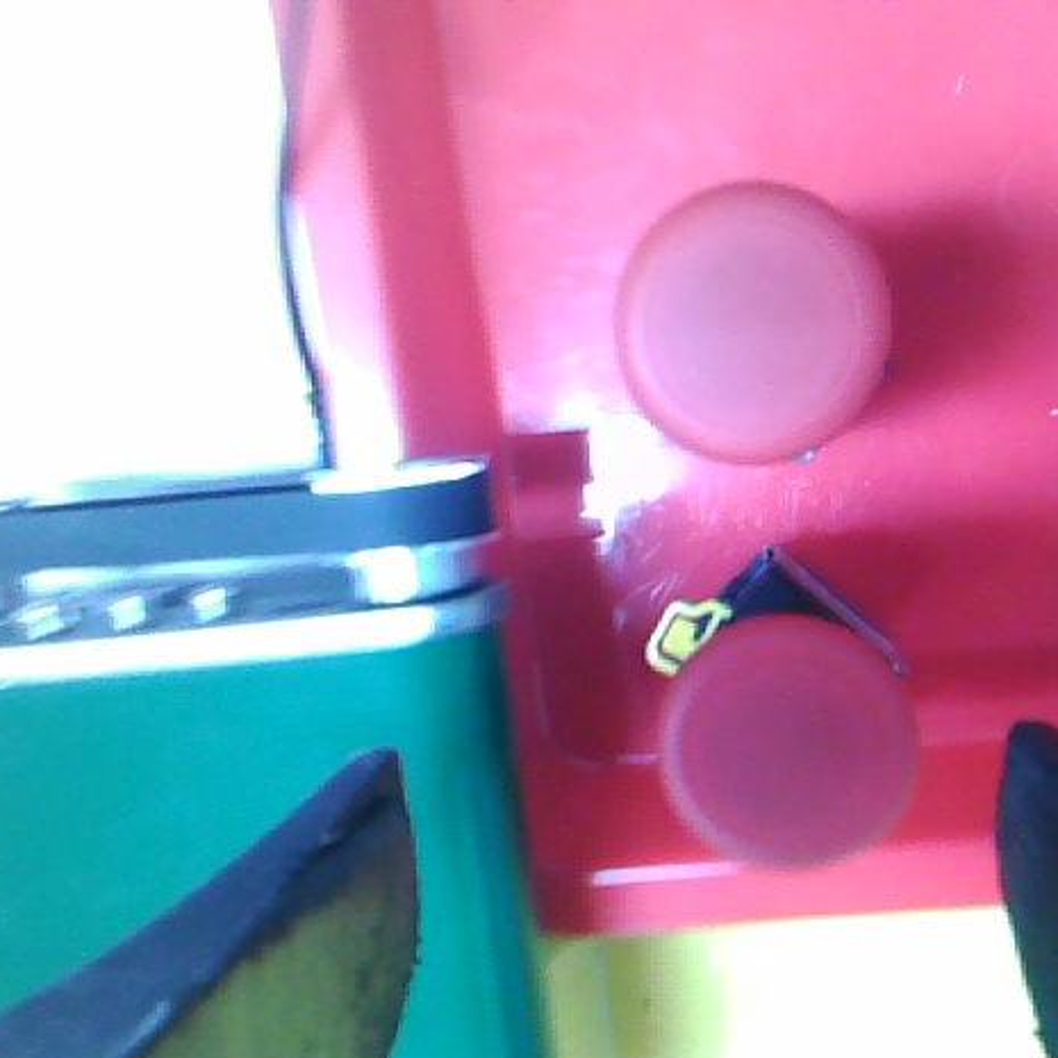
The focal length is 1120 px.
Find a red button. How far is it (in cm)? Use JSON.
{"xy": [788, 745], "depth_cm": 16.1}
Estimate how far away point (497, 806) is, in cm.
17.9
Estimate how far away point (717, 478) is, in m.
0.231
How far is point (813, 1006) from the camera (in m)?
0.248
